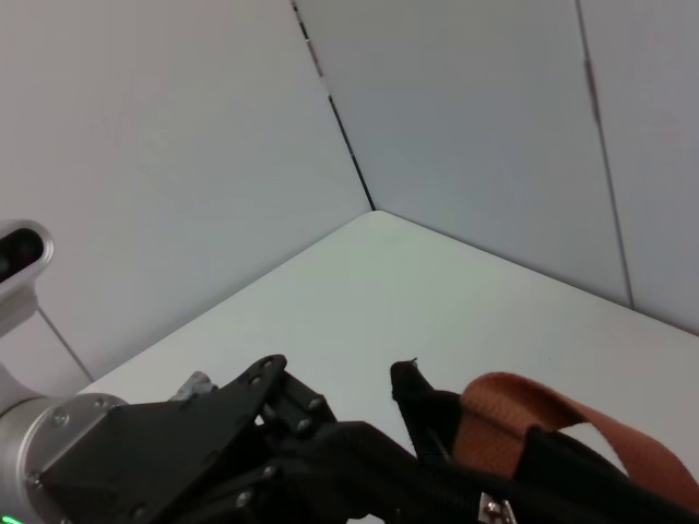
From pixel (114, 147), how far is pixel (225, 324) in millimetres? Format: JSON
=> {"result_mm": 236}
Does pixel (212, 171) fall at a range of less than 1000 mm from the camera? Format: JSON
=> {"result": true}
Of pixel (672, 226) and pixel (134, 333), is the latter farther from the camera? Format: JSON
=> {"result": true}
